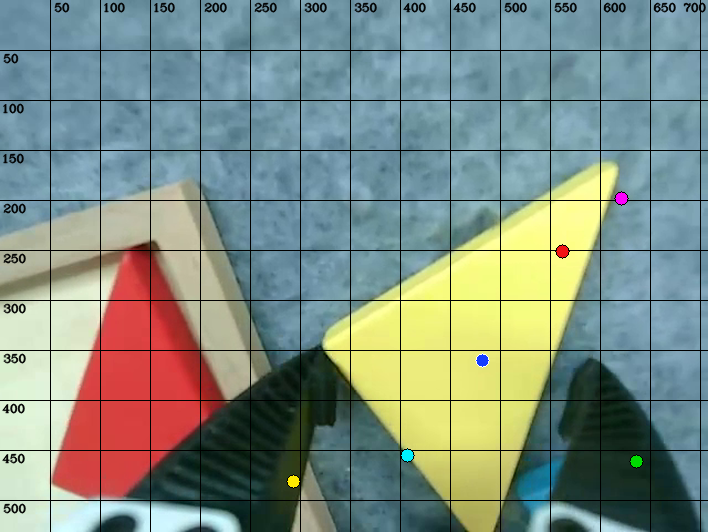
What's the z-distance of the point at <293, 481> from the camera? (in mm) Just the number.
95
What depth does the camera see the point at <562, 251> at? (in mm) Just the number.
97
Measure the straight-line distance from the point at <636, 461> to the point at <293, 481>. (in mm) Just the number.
61
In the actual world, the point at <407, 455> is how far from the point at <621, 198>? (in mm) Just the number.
77
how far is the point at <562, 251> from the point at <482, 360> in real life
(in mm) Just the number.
28
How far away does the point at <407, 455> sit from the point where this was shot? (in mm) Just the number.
125
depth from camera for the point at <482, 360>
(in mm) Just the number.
107
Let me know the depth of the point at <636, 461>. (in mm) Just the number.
84
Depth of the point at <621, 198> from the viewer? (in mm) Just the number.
101
